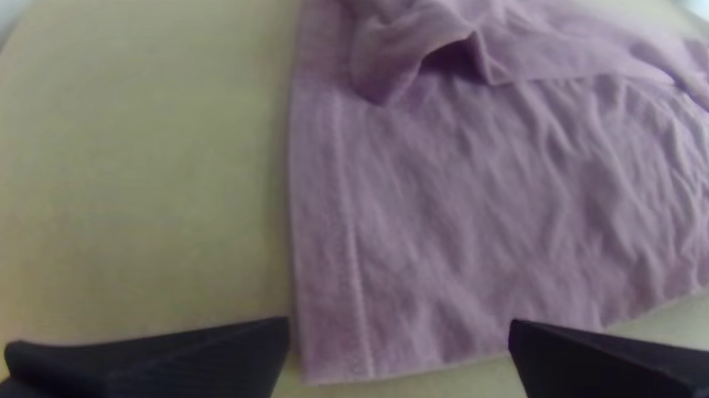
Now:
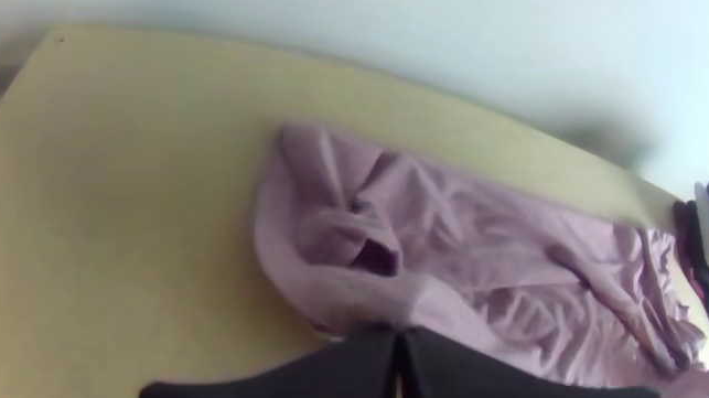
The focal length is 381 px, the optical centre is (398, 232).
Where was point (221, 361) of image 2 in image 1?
[285, 189]
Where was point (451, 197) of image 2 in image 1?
[516, 0]
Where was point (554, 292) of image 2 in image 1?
[655, 87]
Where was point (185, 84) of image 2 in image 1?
out of view
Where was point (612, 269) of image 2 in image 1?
[698, 75]
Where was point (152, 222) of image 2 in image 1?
[176, 73]
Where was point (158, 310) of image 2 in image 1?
[192, 153]
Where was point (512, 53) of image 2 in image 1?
out of view
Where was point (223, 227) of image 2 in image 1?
[263, 54]
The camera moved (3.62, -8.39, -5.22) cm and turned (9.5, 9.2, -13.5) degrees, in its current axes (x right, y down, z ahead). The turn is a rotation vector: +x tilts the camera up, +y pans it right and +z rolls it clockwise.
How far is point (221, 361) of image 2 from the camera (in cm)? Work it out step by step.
In image 1: (285, 189)
Lens distortion: too large to triangulate
Estimated depth: about 20.2 cm
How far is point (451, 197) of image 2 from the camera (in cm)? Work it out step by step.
In image 1: (516, 0)
Lens distortion: too large to triangulate
Estimated depth: about 33.7 cm
